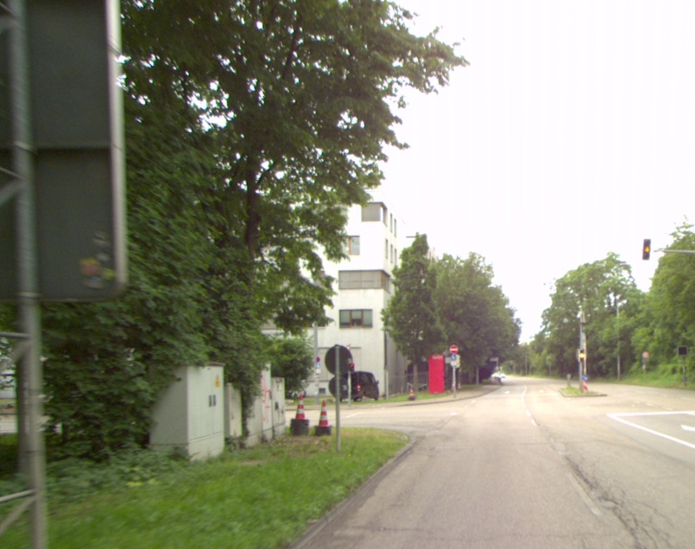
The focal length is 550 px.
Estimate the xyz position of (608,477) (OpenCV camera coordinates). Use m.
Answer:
(4.15, 3.17, 7.79)

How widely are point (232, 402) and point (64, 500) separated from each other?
16.0 ft

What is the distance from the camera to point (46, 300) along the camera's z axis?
164 inches

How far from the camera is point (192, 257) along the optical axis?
35.1 feet

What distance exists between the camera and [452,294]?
196ft

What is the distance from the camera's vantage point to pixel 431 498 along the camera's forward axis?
24.3ft

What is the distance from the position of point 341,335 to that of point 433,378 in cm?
1321

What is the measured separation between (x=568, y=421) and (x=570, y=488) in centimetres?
1177

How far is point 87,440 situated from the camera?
915 centimetres

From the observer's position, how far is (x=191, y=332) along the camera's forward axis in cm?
1031

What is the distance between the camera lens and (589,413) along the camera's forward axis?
20392 mm

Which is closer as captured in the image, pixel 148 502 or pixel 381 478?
pixel 148 502

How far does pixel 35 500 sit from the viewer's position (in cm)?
731

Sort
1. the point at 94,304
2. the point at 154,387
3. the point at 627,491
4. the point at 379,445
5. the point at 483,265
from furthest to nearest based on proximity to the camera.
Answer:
1. the point at 483,265
2. the point at 379,445
3. the point at 154,387
4. the point at 627,491
5. the point at 94,304

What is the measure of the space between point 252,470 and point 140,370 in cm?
267

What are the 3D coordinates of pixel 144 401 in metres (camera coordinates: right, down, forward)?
(-3.06, 2.06, 9.57)

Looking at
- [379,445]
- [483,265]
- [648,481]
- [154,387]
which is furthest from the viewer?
[483,265]

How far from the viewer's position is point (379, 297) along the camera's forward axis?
57114mm

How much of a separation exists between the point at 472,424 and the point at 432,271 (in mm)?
28323

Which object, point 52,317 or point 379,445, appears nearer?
point 52,317

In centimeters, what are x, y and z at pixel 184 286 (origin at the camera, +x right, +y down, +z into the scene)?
(-263, 30, 1073)

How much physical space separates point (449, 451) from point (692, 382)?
34.3 meters

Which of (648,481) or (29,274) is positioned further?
(648,481)
